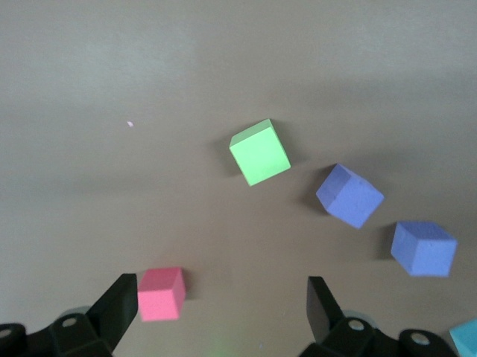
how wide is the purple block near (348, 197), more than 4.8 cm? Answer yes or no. Yes.
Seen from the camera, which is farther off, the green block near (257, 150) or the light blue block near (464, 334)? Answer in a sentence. Of the green block near (257, 150) and the light blue block near (464, 334), the camera is farther from the light blue block.
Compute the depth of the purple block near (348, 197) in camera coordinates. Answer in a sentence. In camera coordinates, the purple block near (348, 197) has a depth of 39.3 cm.
